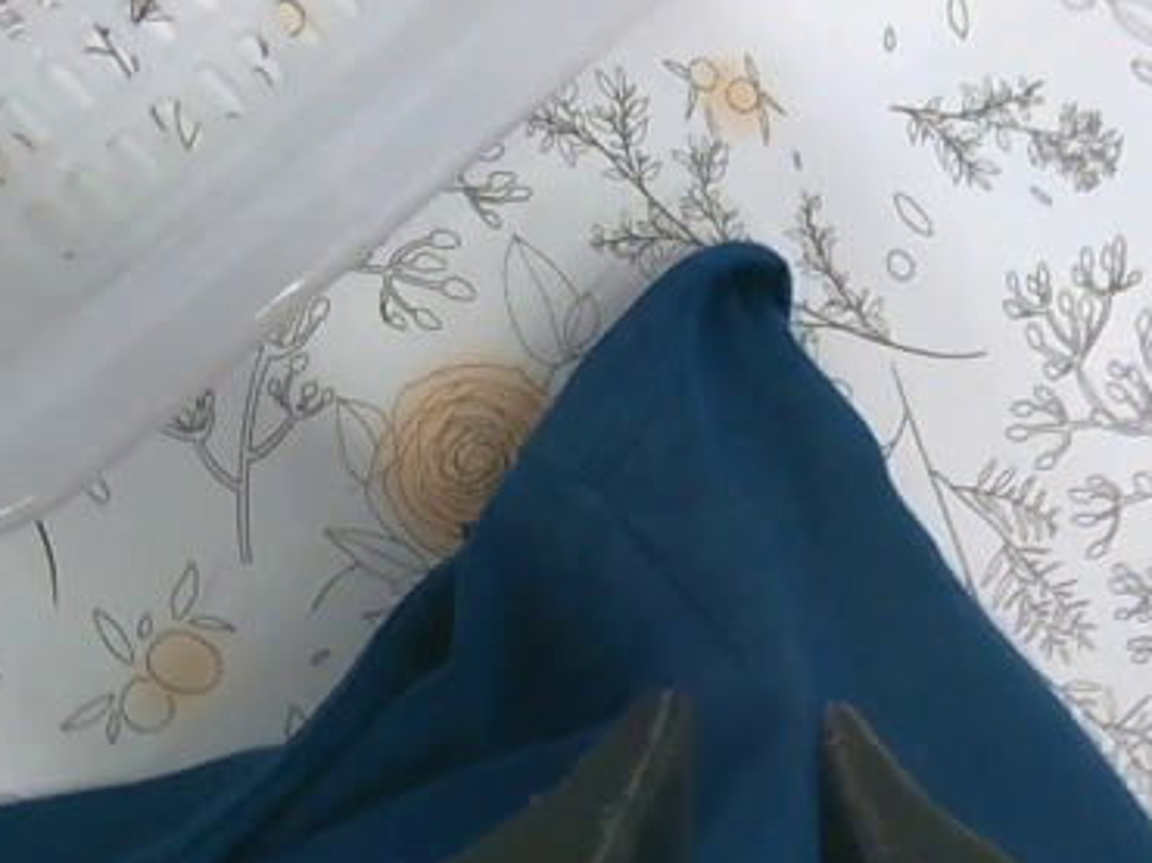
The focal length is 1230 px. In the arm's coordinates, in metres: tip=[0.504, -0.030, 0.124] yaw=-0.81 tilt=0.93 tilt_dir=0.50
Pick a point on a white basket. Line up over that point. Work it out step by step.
White basket: pixel (126, 73)
Where the gripper would land: (606, 684)
Offset right in the image: about -0.085 m
Offset up in the image: about 0.110 m
Image right, in the arm's axes = (cos(yaw), sin(yaw)) = (cos(-0.81), sin(-0.81)) = (0.689, -0.724)
Image up, in the arm's axes = (-sin(yaw), cos(yaw)) = (0.724, 0.689)
Move = offset right * image right + offset up * image up = -0.085 * (0.689, -0.724) + 0.110 * (0.724, 0.689) = (0.021, 0.137) m
New position = tip + move = (0.504, -0.030) + (0.021, 0.137) = (0.525, 0.107) m
Distance to move = sqrt(0.021^2 + 0.137^2) = 0.139 m
Lined up already (within 0.02 m)? 0.139 >= 0.02, so no
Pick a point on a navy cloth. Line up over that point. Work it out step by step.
Navy cloth: pixel (698, 531)
Where the gripper would land: (606, 684)
Offset right in the image: about 0.017 m
Offset up in the image: about 0.028 m
Image right, in the arm's axes = (cos(yaw), sin(yaw)) = (cos(-0.81), sin(-0.81)) = (0.689, -0.724)
Image up, in the arm's axes = (-sin(yaw), cos(yaw)) = (0.724, 0.689)
Move = offset right * image right + offset up * image up = 0.017 * (0.689, -0.724) + 0.028 * (0.724, 0.689) = (0.032, 0.007) m
New position = tip + move = (0.504, -0.030) + (0.032, 0.007) = (0.536, -0.023) m
Distance to move = sqrt(0.032^2 + 0.007^2) = 0.033 m
Lined up already (within 0.02 m)? 0.033 >= 0.02, so no
